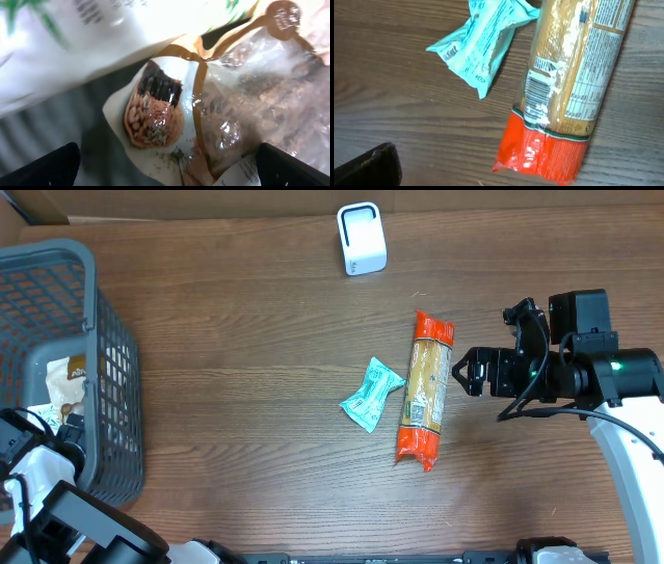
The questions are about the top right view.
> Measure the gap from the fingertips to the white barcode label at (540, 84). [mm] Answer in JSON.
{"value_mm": 169}
